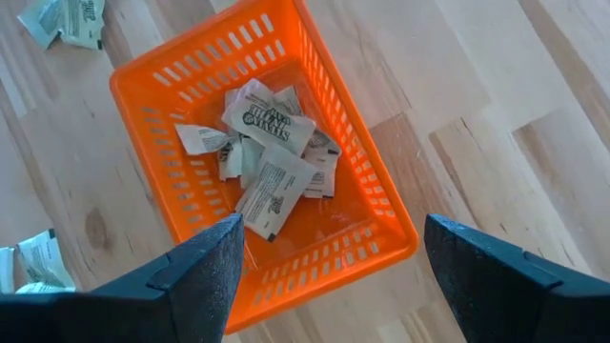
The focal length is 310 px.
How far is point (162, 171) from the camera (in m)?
0.169
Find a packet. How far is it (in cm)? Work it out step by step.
Position in the image: (268, 201)
Edges: (255, 181), (294, 205)
Size in the image = √((294 − 255)² + (205 − 181)²) = 46 px
Actual size ≈ 2.9 cm
Distance from the camera = focal length × actual size ÷ size in the image = 310 × 2.9 ÷ 46 = 19.5 cm
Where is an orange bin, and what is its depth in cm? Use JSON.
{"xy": [348, 234], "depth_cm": 20.2}
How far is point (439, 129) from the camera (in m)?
0.203
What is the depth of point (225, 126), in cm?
21.9
